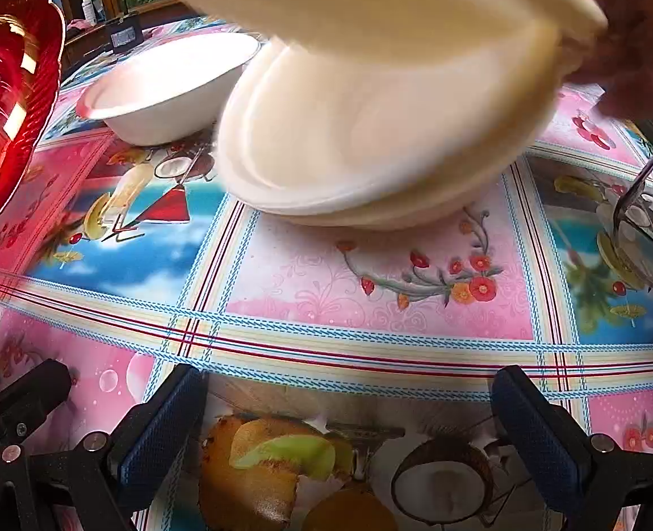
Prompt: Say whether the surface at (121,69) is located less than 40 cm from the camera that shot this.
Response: yes

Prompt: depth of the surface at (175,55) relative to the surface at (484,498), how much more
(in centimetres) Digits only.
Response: 15.6

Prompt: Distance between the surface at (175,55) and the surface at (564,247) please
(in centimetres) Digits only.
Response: 32.0

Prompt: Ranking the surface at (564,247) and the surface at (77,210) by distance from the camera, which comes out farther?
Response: surface at (77,210)

